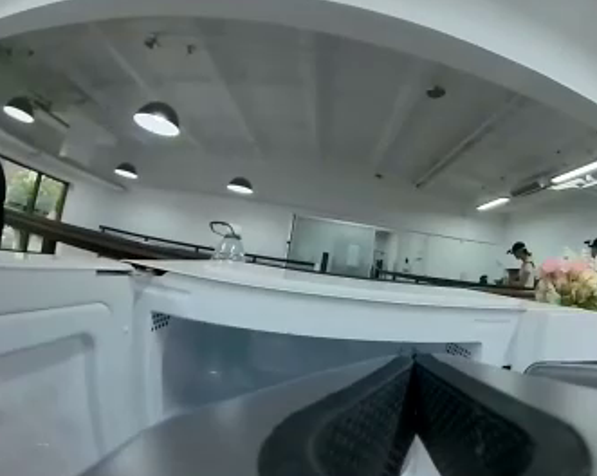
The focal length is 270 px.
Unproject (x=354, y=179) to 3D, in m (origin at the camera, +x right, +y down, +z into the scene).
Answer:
(1.076, -1.179, 5.344)

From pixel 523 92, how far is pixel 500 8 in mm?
528

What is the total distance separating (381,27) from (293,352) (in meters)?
1.37

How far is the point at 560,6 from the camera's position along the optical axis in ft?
2.86

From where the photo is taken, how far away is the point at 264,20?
4.014 feet

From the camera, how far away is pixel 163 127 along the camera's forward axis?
2.88 m

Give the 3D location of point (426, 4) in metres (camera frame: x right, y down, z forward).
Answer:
(0.521, -1.153, 0.956)

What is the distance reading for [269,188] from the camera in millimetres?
5511

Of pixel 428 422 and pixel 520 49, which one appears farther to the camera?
pixel 520 49

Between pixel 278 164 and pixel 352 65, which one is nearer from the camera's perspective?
pixel 352 65

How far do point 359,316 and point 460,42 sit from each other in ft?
4.61

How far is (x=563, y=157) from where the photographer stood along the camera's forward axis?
284.2 centimetres

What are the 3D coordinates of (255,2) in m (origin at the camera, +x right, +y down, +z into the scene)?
(-0.300, -1.109, 1.121)

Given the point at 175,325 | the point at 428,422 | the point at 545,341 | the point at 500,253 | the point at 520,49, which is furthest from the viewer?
the point at 500,253

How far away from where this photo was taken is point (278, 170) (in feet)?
18.11

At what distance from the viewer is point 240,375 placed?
45.5cm

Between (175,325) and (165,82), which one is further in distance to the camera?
(165,82)

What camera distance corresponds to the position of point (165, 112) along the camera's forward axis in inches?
107.48

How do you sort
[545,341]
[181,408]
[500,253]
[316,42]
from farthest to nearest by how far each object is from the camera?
1. [500,253]
2. [316,42]
3. [181,408]
4. [545,341]

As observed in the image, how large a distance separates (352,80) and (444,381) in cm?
383.1

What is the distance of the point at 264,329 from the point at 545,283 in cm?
51.8

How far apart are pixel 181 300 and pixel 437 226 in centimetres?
558.1

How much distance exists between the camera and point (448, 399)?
0.07m
